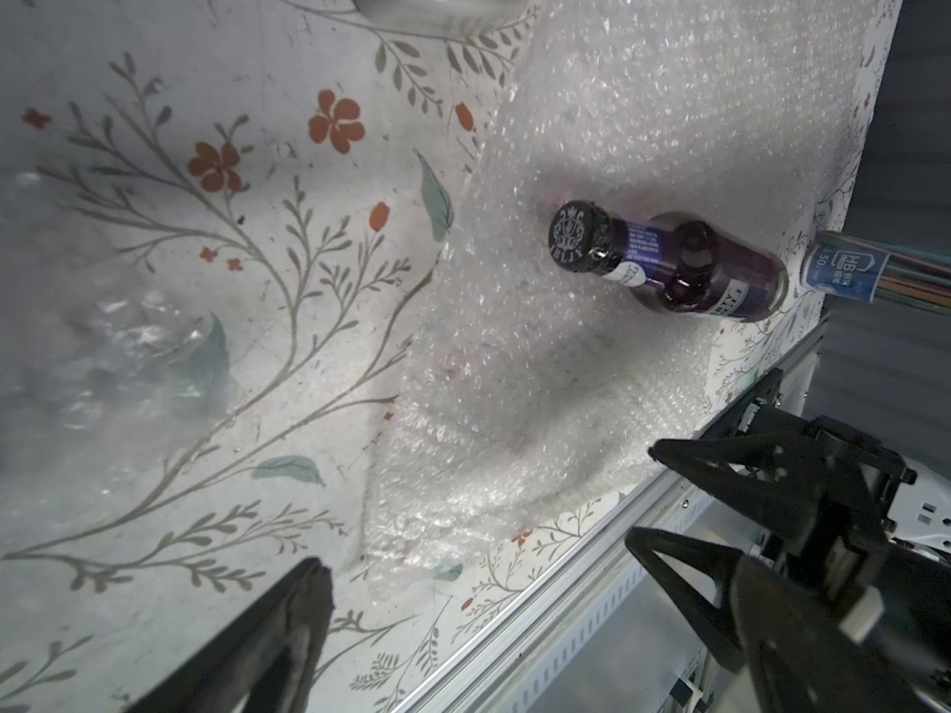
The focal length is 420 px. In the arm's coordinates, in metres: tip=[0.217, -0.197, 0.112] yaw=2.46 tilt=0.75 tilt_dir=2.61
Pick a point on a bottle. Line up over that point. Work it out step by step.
Bottle: at (690, 270)
Where the gripper would land: (359, 410)
Offset right in the image ≈ 0.148 m
Offset up in the image ≈ 0.039 m
Image right, in the arm's axes = (cos(yaw), sin(yaw)) = (cos(2.46), sin(2.46)) = (-0.777, 0.630)
Image up, in the arm's axes = (-sin(yaw), cos(yaw)) = (-0.630, -0.777)
Move = offset right · image right + offset up · image up = 0.148 · (-0.777, 0.630) + 0.039 · (-0.630, -0.777) = (-0.140, 0.063) m
Goal = tip + move = (0.217, -0.197) + (-0.140, 0.063) = (0.077, -0.134) m
Length of the move = √((-0.140)² + 0.063²) = 0.154 m
Already lined up (within 0.02 m)? 0.154 ≥ 0.02, so no
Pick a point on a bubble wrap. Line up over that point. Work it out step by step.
Bubble wrap: at (682, 98)
Where the gripper would land: (359, 410)
Offset right in the image ≈ 0.206 m
Offset up in the image ≈ 0.119 m
Image right, in the arm's axes = (cos(yaw), sin(yaw)) = (cos(2.46), sin(2.46)) = (-0.777, 0.630)
Image up, in the arm's axes = (-sin(yaw), cos(yaw)) = (-0.630, -0.777)
Move = offset right · image right + offset up · image up = 0.206 · (-0.777, 0.630) + 0.119 · (-0.630, -0.777) = (-0.235, 0.037) m
Goal = tip + move = (0.217, -0.197) + (-0.235, 0.037) = (-0.018, -0.160) m
Length of the move = √((-0.235)² + 0.037²) = 0.238 m
Already lined up (within 0.02 m)? 0.238 ≥ 0.02, so no
